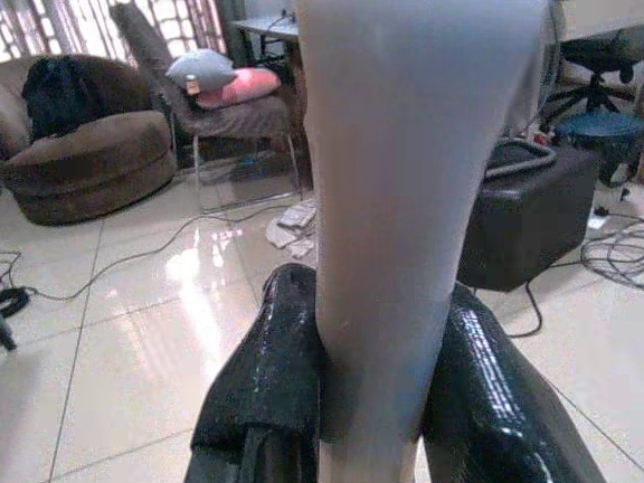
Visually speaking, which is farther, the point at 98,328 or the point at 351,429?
the point at 98,328

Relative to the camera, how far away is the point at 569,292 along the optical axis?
1.15 m

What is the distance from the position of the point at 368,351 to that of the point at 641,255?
1.46m

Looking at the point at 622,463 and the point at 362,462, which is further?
the point at 622,463

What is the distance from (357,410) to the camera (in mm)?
71

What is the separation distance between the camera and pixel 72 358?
1208 mm

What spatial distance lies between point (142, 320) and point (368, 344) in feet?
4.46

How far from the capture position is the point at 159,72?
62.24 inches

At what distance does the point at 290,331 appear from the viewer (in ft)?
0.21

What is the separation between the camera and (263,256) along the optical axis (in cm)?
150.8

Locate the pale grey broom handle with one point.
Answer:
[387,205]

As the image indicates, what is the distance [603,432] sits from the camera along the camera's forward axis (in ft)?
2.75

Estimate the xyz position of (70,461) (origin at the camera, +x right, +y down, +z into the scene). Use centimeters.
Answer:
(-52.5, 46.0, 94.0)

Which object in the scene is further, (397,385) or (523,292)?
(523,292)

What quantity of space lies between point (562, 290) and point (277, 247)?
868 millimetres

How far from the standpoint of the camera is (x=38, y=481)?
91.3cm

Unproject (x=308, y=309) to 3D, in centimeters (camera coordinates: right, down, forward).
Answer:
(-0.2, 1.1, 7.0)

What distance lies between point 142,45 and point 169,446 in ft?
4.21
